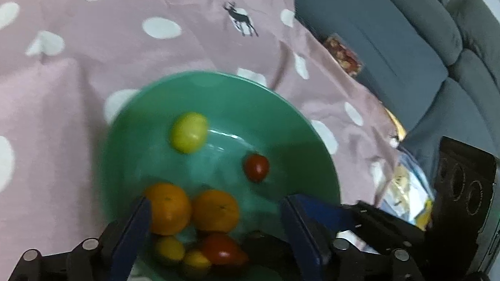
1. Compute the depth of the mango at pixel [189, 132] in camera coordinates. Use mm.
224 millimetres
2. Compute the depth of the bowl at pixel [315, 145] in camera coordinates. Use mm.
219 millimetres
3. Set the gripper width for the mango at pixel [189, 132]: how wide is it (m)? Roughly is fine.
0.04 metres
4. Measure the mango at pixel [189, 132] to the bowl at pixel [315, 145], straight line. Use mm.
130 millimetres
